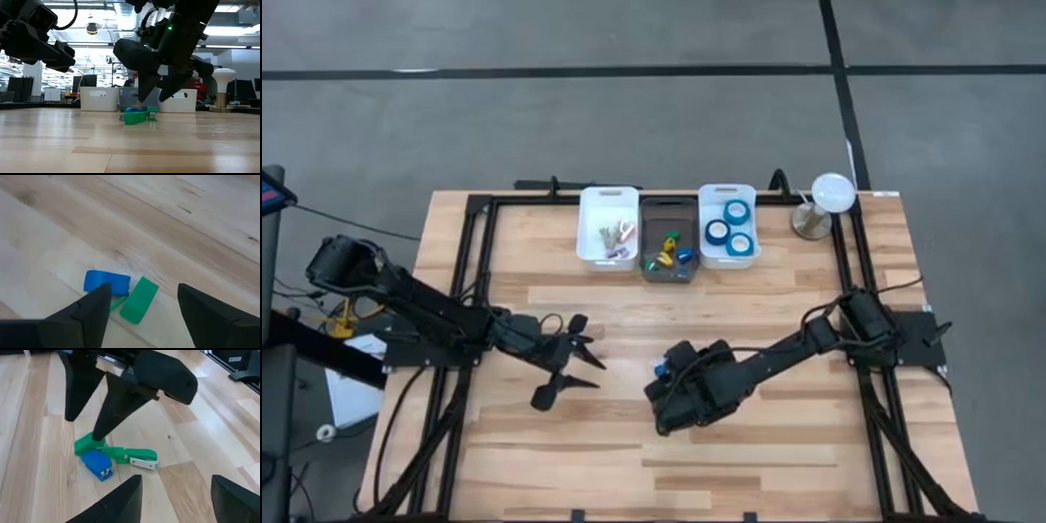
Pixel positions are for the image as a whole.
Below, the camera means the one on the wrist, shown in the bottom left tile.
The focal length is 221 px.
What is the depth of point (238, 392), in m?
0.40
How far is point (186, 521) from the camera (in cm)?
20.6
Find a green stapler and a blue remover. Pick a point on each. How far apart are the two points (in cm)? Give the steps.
Green stapler: pixel (112, 452), depth ≈ 25.1 cm
Blue remover: pixel (97, 463), depth ≈ 22.9 cm
Gap across the image ≈ 1.6 cm
Depth gap = 25.1 - 22.9 = 2.2 cm
Straight-line distance = √(gap across the image² + depth gap²) = √(1.6² + 2.2²) = 2.7 cm
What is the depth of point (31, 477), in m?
0.24
